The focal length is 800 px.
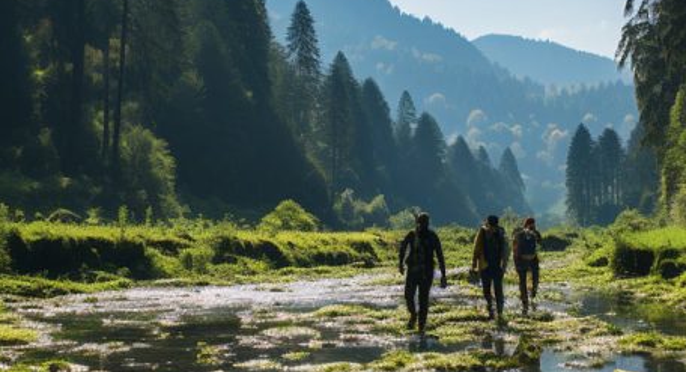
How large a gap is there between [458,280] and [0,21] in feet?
128

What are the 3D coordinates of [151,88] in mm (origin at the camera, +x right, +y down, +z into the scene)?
(-15597, -7903, 66738)

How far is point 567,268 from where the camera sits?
3809 centimetres

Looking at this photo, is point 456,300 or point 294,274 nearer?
point 456,300

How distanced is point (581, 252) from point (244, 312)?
36.8m

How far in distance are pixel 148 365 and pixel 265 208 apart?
6259 centimetres

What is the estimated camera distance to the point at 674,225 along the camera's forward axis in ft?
148

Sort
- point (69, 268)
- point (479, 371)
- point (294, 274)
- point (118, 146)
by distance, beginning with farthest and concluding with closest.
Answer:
point (118, 146), point (294, 274), point (69, 268), point (479, 371)

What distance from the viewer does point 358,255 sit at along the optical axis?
45.1 metres

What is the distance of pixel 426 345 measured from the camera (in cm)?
1486

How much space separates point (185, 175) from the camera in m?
71.3

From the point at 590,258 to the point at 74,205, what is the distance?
28092mm

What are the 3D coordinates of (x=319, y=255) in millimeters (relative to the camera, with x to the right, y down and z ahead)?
(-1191, 3697, 42354)

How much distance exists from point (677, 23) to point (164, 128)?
4663cm

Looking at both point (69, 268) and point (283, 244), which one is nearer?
point (69, 268)

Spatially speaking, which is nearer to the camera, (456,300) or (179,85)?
(456,300)

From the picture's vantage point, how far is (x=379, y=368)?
12541mm

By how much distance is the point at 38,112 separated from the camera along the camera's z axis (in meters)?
54.4

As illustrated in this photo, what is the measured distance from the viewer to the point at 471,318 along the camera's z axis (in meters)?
18.7

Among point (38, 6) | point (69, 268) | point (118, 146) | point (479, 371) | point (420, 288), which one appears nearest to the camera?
point (479, 371)

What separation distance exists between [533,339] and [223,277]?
19.8 m

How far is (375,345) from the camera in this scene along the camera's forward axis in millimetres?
15107

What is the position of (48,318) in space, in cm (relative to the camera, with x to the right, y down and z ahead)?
(-691, 314, 1907)
